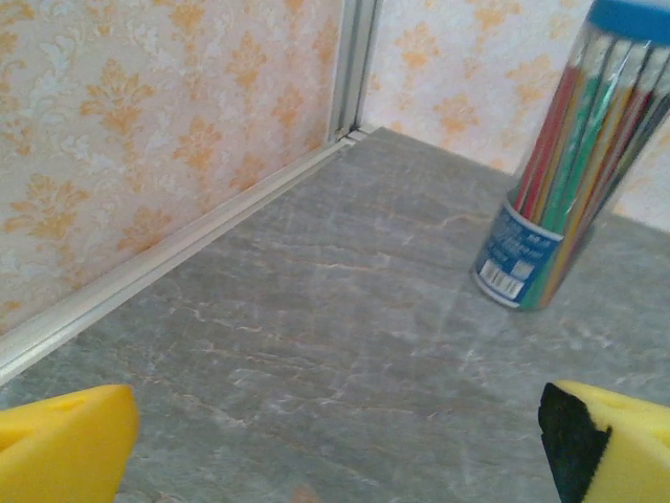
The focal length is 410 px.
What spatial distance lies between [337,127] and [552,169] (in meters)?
0.359

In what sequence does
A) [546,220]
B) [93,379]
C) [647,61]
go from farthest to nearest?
[546,220]
[93,379]
[647,61]

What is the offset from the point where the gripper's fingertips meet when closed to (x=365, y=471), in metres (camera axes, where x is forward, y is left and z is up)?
(0.122, -0.018, -0.081)

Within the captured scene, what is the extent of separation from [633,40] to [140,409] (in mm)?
325

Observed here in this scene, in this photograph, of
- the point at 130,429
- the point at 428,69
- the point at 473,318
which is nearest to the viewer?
the point at 130,429

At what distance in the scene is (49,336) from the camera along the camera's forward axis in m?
0.254

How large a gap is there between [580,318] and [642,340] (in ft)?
0.147

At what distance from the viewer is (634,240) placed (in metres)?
0.417

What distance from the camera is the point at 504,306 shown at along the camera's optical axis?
0.322 m

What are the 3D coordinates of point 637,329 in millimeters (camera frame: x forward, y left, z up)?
(320, -241, -60)

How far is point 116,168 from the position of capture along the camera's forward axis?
31.8cm

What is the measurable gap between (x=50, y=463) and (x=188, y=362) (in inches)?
7.50

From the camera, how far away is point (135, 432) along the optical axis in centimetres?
9.6

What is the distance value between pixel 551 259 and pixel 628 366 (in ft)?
0.314

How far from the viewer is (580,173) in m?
0.250

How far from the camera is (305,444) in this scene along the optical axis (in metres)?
0.223

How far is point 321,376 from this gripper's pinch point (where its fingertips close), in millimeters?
168

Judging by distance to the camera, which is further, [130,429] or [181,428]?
[181,428]

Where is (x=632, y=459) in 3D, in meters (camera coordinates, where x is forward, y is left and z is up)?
(0.065, -0.048, -0.033)

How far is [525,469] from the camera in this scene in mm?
226

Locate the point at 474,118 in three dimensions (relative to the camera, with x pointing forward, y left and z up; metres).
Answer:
(0.512, -0.181, 0.167)

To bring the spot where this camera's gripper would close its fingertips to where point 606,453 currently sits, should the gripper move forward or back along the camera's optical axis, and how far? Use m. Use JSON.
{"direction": "back", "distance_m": 0.023}

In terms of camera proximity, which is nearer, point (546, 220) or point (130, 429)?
point (130, 429)

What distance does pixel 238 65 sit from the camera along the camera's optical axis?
38.0cm

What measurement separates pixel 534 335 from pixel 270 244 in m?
0.216

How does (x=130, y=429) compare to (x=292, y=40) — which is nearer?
(x=130, y=429)

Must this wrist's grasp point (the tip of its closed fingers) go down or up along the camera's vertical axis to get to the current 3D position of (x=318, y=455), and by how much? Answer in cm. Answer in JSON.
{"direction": "down", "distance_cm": 7.4}
